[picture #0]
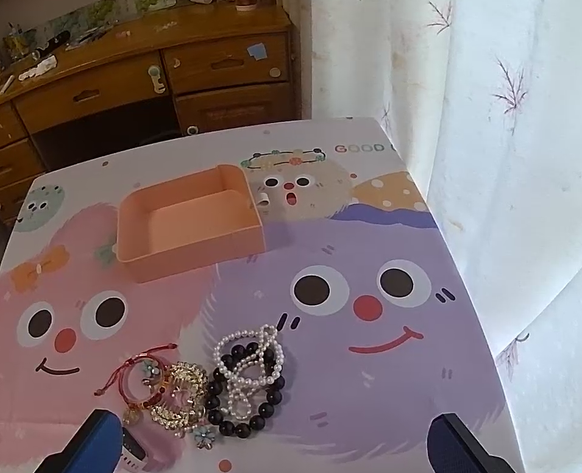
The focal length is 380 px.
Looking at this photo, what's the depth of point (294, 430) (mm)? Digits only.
356
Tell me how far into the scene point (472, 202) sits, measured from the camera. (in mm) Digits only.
458
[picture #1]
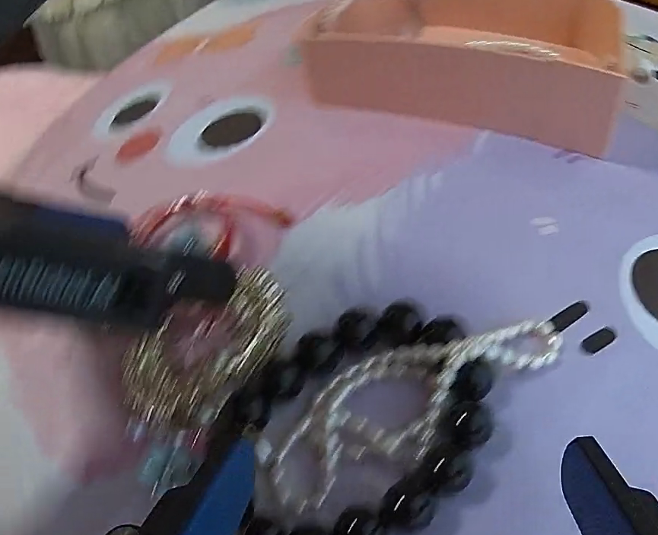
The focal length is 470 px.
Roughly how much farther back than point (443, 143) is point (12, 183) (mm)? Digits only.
102
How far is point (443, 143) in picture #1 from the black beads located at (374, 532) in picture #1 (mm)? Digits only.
217
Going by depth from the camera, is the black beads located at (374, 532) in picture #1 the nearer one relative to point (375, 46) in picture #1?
Yes
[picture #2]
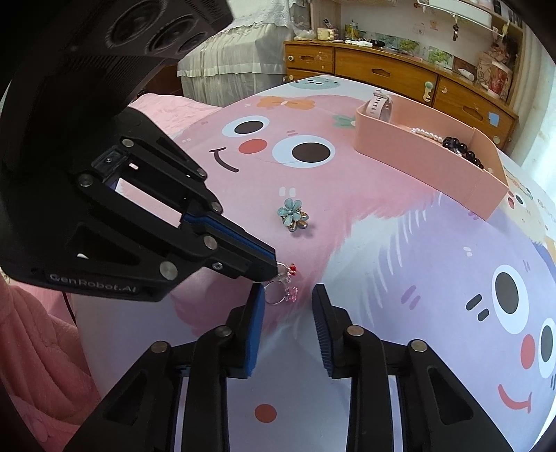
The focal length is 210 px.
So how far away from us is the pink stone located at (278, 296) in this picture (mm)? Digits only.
156
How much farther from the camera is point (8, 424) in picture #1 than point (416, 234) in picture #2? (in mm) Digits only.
36
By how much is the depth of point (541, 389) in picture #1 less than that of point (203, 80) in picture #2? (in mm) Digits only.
1862
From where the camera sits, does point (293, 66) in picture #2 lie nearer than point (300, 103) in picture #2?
No
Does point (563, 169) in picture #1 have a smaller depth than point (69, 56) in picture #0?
Yes
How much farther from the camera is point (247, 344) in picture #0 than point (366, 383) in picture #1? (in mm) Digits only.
227
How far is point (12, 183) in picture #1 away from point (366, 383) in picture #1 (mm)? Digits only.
397
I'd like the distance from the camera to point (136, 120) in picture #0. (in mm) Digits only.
1379
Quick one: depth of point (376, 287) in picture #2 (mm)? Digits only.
153
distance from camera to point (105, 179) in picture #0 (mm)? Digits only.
615
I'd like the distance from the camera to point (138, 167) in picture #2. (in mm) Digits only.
76
